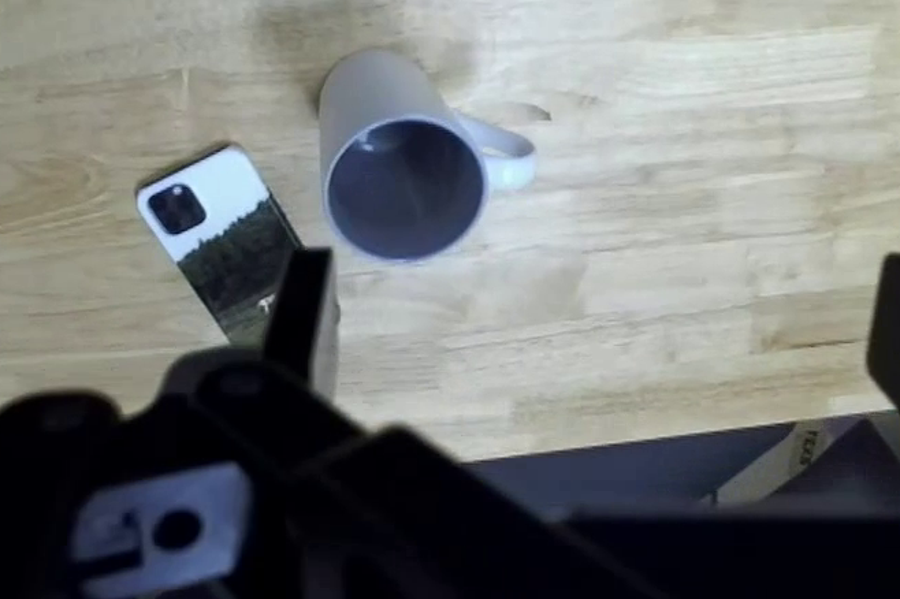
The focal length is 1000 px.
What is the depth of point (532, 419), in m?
0.747
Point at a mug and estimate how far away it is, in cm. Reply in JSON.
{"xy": [379, 97], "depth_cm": 51.7}
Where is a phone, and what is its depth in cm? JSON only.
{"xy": [226, 224], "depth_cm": 62.6}
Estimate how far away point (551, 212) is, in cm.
67.1
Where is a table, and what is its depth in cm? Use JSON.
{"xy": [773, 14], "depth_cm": 63.4}
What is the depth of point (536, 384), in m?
0.733
